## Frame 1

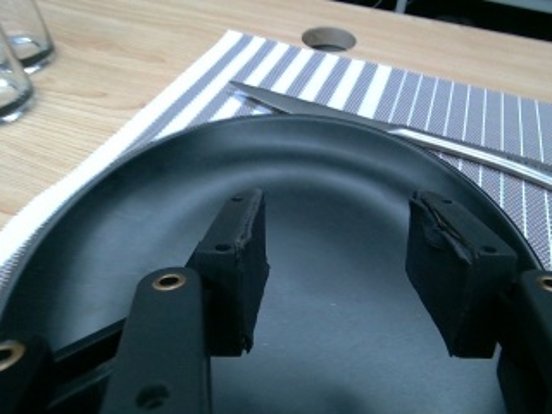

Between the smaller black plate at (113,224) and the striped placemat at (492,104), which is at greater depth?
striped placemat

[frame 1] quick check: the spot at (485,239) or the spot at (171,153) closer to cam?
spot at (485,239)

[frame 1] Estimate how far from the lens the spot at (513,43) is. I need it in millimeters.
337

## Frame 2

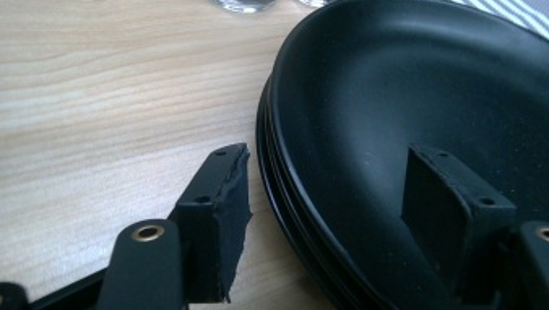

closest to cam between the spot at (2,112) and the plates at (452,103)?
spot at (2,112)

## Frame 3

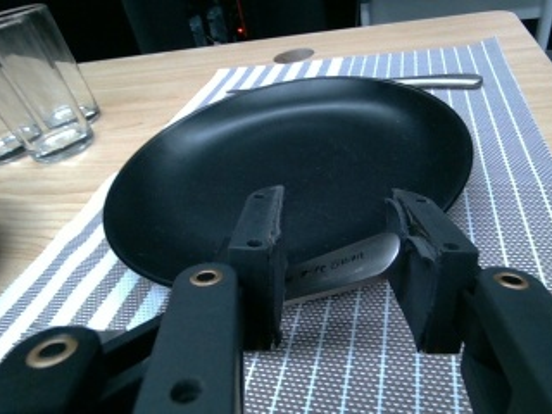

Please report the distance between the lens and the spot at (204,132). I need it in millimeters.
293

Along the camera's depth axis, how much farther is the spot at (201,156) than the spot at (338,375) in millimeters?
137

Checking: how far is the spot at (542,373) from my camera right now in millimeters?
46

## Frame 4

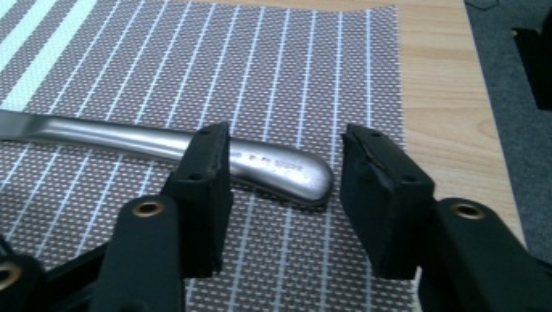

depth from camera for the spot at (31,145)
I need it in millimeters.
130

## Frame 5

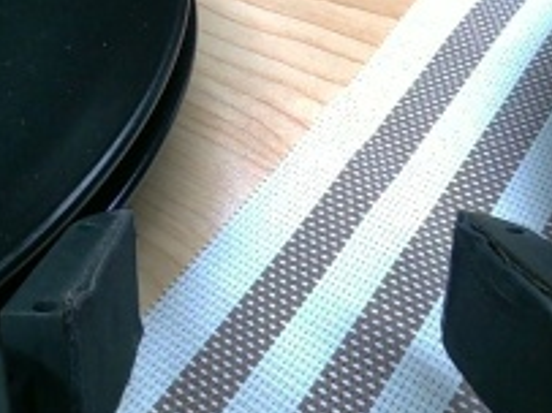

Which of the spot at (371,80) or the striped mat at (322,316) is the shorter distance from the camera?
striped mat at (322,316)

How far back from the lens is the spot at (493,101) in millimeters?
159

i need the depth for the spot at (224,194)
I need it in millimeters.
143

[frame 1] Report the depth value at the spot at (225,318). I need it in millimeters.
78

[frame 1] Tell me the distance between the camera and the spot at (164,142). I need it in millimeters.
202

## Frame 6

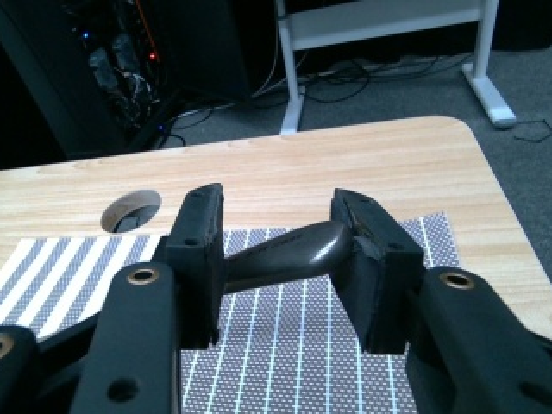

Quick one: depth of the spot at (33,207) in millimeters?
318

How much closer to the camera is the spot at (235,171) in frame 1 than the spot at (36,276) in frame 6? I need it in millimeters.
39

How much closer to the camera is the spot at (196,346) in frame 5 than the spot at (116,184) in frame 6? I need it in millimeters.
199

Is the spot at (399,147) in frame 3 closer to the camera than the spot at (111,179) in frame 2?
no

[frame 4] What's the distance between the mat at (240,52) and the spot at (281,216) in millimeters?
81

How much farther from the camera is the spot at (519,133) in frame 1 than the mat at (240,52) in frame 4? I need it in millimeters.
92

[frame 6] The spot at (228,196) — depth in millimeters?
275

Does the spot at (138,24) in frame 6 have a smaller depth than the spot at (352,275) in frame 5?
no

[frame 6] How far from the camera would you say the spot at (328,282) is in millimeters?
201

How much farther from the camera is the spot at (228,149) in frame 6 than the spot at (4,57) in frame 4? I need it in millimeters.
168

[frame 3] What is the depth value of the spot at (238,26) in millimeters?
1972

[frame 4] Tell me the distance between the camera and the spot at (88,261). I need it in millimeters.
64

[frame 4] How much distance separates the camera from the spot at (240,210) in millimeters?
117

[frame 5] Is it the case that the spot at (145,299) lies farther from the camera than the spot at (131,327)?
yes

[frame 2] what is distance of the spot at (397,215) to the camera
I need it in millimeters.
138

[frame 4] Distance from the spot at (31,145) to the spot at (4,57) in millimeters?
61

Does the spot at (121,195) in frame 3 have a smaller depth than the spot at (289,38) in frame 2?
no

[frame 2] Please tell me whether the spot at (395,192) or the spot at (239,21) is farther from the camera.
spot at (239,21)

